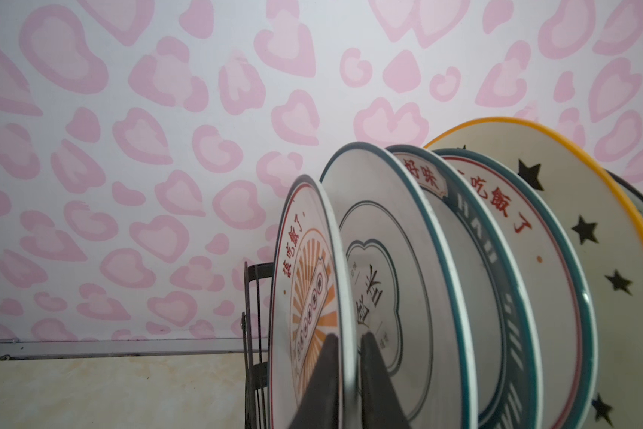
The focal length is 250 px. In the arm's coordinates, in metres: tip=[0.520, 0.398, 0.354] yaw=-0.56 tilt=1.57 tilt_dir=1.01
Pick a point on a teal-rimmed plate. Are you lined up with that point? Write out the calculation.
Teal-rimmed plate: pixel (383, 252)
Going straight down, the gripper lands at: (345, 349)
Gap right in the picture ≈ 0.023 m
Gap up in the picture ≈ 0.059 m
Picture right, in the arm's axes = (cos(yaw), sin(yaw)) = (cos(-0.56), sin(-0.56)) = (0.847, -0.531)
Picture up, in the arm's axes = (-sin(yaw), cos(yaw)) = (0.531, 0.847)
Move = gap right · picture right + gap up · picture up = 0.023 · (0.847, -0.531) + 0.059 · (0.531, 0.847) = (0.051, 0.038) m
New position = tip + move = (0.520, 0.398) + (0.051, 0.038) = (0.571, 0.436) m
Distance to move = √(0.051² + 0.038²) = 0.064 m
Lined up (within 0.02 m)? 0.064 ≥ 0.02, so no
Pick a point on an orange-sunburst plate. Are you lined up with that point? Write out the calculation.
Orange-sunburst plate: pixel (306, 290)
Going straight down, the gripper lands at: (345, 349)
Gap right in the picture ≈ -0.022 m
Gap up in the picture ≈ 0.063 m
Picture right, in the arm's axes = (cos(yaw), sin(yaw)) = (cos(-0.56), sin(-0.56)) = (0.847, -0.531)
Picture up, in the arm's axes = (-sin(yaw), cos(yaw)) = (0.531, 0.847)
Move = gap right · picture right + gap up · picture up = -0.022 · (0.847, -0.531) + 0.063 · (0.531, 0.847) = (0.015, 0.065) m
New position = tip + move = (0.520, 0.398) + (0.015, 0.065) = (0.535, 0.463) m
Distance to move = √(0.015² + 0.065²) = 0.067 m
Lined up (within 0.02 m)? 0.067 ≥ 0.02, so no
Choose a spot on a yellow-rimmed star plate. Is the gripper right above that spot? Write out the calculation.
Yellow-rimmed star plate: pixel (627, 248)
Going straight down, the gripper lands at: (345, 349)
Gap right in the picture ≈ 0.118 m
Gap up in the picture ≈ 0.025 m
Picture right, in the arm's axes = (cos(yaw), sin(yaw)) = (cos(-0.56), sin(-0.56)) = (0.847, -0.531)
Picture up, in the arm's axes = (-sin(yaw), cos(yaw)) = (0.531, 0.847)
Move = gap right · picture right + gap up · picture up = 0.118 · (0.847, -0.531) + 0.025 · (0.531, 0.847) = (0.113, -0.041) m
New position = tip + move = (0.520, 0.398) + (0.113, -0.041) = (0.633, 0.357) m
Distance to move = √(0.113² + (-0.041)²) = 0.120 m
Lined up (within 0.02 m)? 0.120 ≥ 0.02, so no
